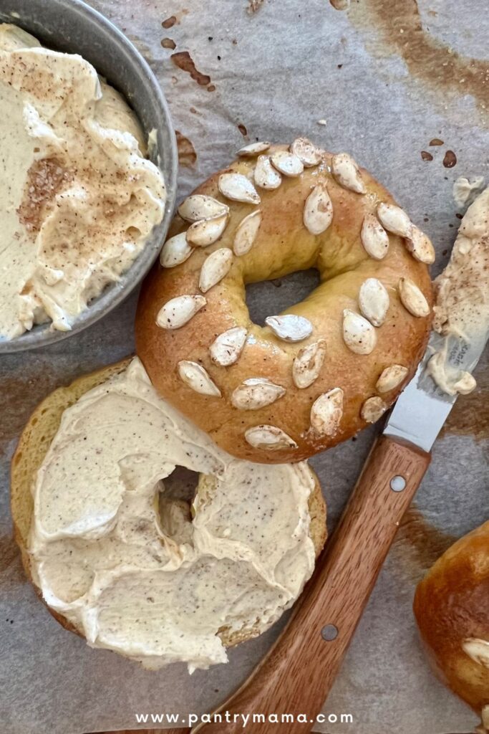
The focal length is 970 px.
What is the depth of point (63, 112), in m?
0.289
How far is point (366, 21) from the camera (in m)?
0.346
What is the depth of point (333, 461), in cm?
36.3
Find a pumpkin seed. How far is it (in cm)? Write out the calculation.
Location: (269, 438)
Edge pixels: (245, 434), (296, 444)
Span in the image = sqrt((296 - 245)^2 + (444 - 434)^2) = 52 px
True span ≈ 1.7 cm
Distance = focal length * true span / span in the image = 970 * 1.7 / 52 = 31.7 cm
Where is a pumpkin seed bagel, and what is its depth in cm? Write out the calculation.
Location: (313, 334)
Edge pixels: (230, 453), (344, 153)
Span in the image = sqrt((344 - 230)^2 + (453 - 153)^2) = 321 px
True span ≈ 10.4 cm
Distance = focal length * true span / span in the image = 970 * 10.4 / 321 = 31.4 cm
